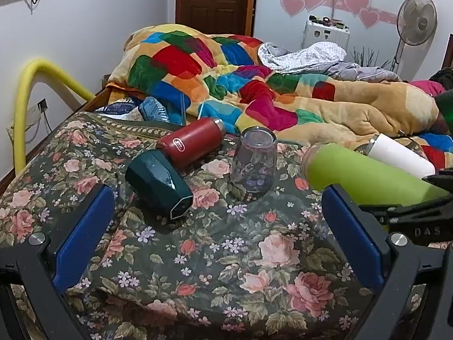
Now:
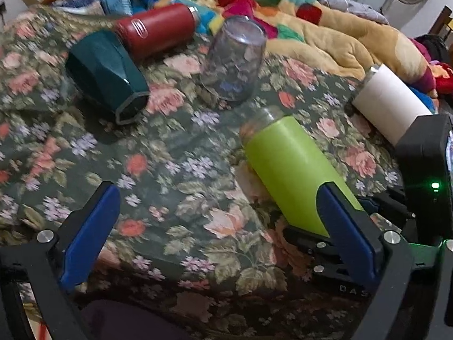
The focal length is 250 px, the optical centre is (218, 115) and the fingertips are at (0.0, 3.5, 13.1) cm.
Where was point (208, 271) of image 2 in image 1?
[243, 316]
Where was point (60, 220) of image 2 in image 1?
[132, 287]
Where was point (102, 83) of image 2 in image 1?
[157, 191]
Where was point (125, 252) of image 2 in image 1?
[181, 306]
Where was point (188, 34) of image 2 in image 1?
[217, 142]
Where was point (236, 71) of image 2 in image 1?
[258, 168]
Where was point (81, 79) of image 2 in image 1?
[139, 187]
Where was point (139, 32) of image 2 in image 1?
[179, 147]
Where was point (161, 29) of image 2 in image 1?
[195, 142]
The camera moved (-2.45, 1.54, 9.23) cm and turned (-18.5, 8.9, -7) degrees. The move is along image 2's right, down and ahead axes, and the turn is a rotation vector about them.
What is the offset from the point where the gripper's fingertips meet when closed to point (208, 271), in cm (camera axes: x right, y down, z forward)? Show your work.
In image 1: (243, 316)
Lens distortion: too large to triangulate
Depth: about 18.2 cm
Right of the camera: about -0.9 cm
Down from the camera: about 13.2 cm
From the fingertips = (right, down, depth) - fingertips = (-0.9, 13.2, 18.2) - (0.0, 3.5, 13.1) = (-0.9, 9.7, 5.1) cm
Between the fingers? no
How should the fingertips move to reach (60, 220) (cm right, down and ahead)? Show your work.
In image 1: (132, 287)
Lens distortion: too large to triangulate
Depth: about 17.4 cm
Right of the camera: about -13.9 cm
Down from the camera: about 9.3 cm
From the fingertips = (right, down, depth) - fingertips = (-13.9, 9.3, 17.4) - (0.0, 3.5, 13.1) = (-13.9, 5.8, 4.3) cm
Between the fingers? no
